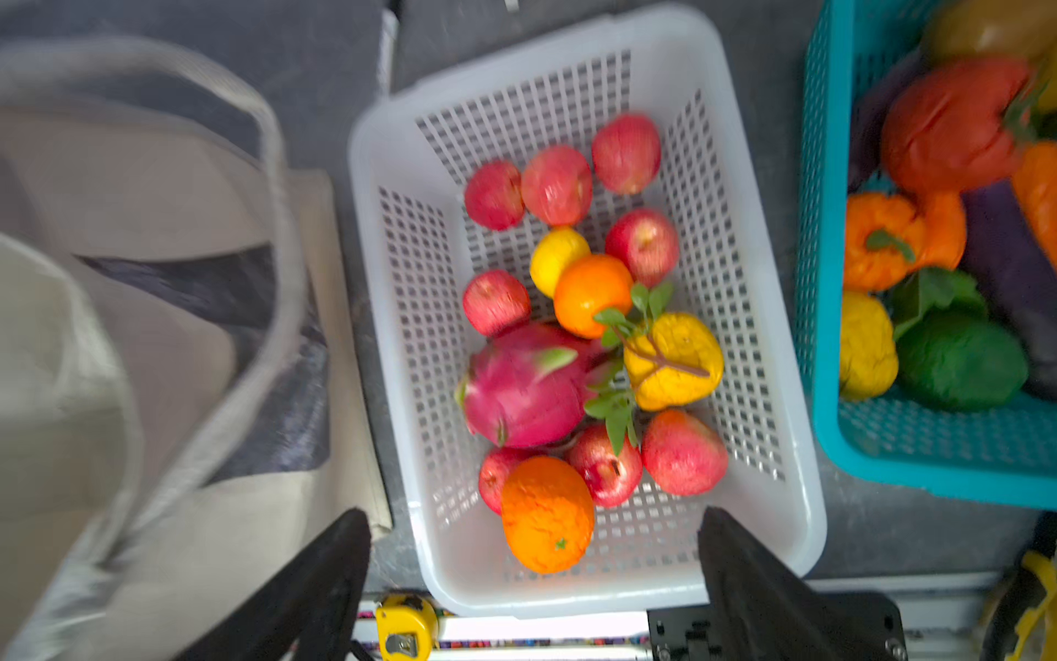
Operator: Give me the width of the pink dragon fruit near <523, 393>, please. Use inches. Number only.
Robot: 3.6
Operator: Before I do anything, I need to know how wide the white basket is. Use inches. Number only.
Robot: 10.4
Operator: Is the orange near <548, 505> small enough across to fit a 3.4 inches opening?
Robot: yes
